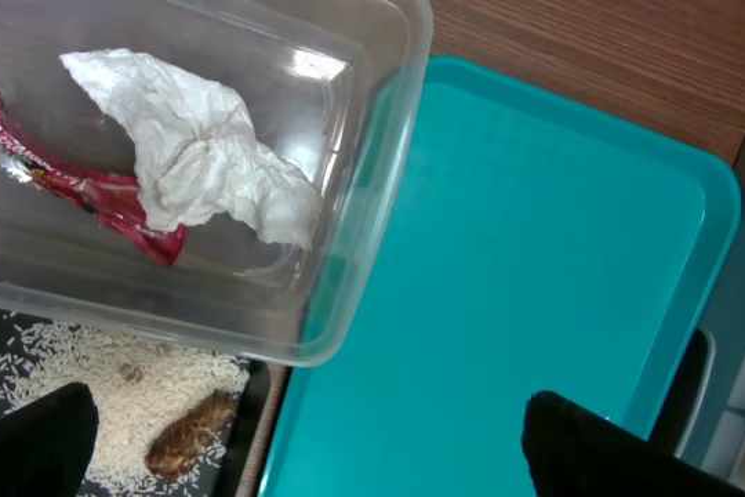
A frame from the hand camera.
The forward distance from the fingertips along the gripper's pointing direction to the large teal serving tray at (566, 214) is 0.247 meters.
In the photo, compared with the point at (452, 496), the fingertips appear higher.
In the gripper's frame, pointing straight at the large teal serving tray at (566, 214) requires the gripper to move down.
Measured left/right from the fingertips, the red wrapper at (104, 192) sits 0.118 meters left.
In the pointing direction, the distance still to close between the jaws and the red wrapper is 0.173 meters.
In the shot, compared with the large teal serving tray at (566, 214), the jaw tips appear lower.
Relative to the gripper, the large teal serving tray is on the right.
